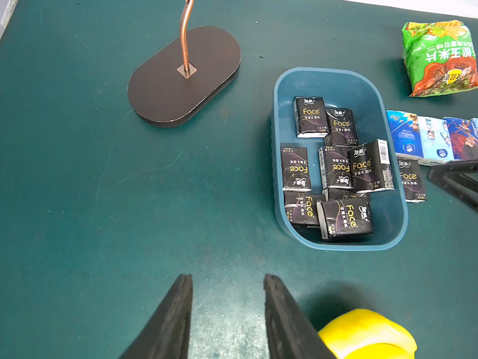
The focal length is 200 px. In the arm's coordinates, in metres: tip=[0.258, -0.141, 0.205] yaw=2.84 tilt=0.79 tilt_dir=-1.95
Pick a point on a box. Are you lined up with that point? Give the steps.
Box: at (404, 121)
Going straight down, the gripper lands at: (218, 260)
Error right in the image ≈ 0.298 m
Error up in the image ≈ 0.194 m
Image right, in the arm's axes = (cos(yaw), sin(yaw)) = (cos(2.84), sin(2.84)) = (-0.955, 0.297)
Image up, in the arm's axes = (-sin(yaw), cos(yaw)) = (-0.297, -0.955)
Move = error right × image right + error up × image up = 0.298 × (-0.955, 0.297) + 0.194 × (-0.297, -0.955) = (-0.342, -0.097) m
New position = tip + move = (0.258, -0.141) + (-0.342, -0.097) = (-0.084, -0.238) m
Length of the move = √((-0.342)² + (-0.097)²) = 0.355 m
Lined up (within 0.02 m)? 0.355 ≥ 0.02, so no
